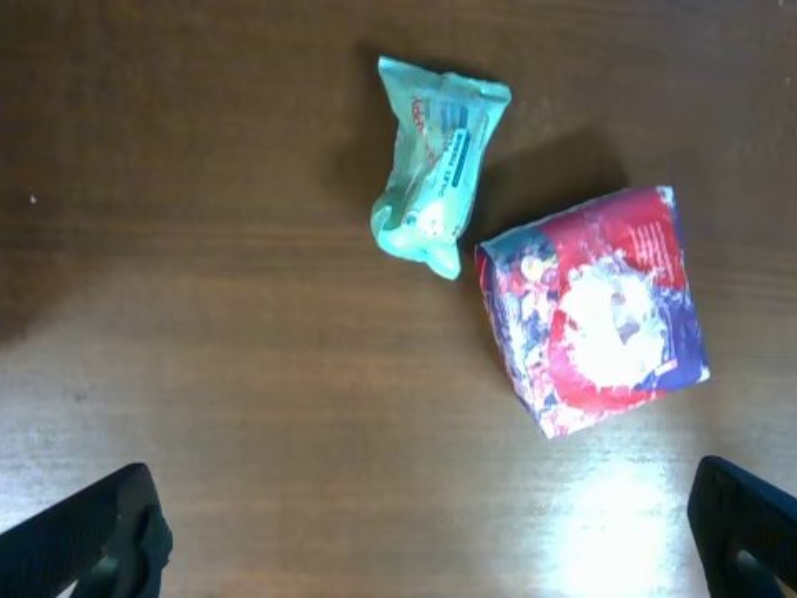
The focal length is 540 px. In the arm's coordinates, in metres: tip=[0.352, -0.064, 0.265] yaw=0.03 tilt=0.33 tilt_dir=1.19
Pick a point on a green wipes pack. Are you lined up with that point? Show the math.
Green wipes pack: at (447, 107)
Going straight down, the gripper lands at: (371, 286)
Offset right in the image ≈ 0.043 m
Offset up in the image ≈ 0.111 m
Image right, in the arm's axes = (cos(yaw), sin(yaw)) = (cos(0.03), sin(0.03)) = (1.000, 0.030)
Image up, in the arm's axes = (-sin(yaw), cos(yaw)) = (-0.030, 1.000)
Move = offset right × image right + offset up × image up = 0.043 × (1.000, 0.030) + 0.111 × (-0.030, 1.000) = (0.040, 0.112) m
New position = tip + move = (0.352, -0.064) + (0.040, 0.112) = (0.392, 0.048) m
Length of the move = √(0.040² + 0.112²) = 0.119 m
Lined up (within 0.02 m)? 0.119 ≥ 0.02, so no
